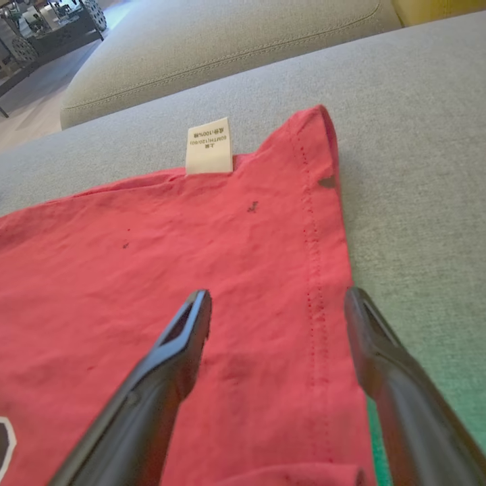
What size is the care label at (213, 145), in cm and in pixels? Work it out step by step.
Actual span ≈ 2.7 cm
Edges: (186, 147), (231, 144)
Span in the image = sqrt((231 - 186)^2 + (147 - 144)^2) = 45 px
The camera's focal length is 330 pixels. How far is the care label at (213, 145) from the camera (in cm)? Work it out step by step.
Depth = focal length * actual span / span in the image = 330 * 2.7 / 45 = 19.8 cm
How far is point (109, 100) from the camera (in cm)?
49.6
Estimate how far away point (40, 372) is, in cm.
14.1
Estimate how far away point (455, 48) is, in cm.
21.9
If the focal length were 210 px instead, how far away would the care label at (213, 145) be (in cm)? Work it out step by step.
Depth = focal length * actual span / span in the image = 210 * 2.7 / 45 = 12.6 cm
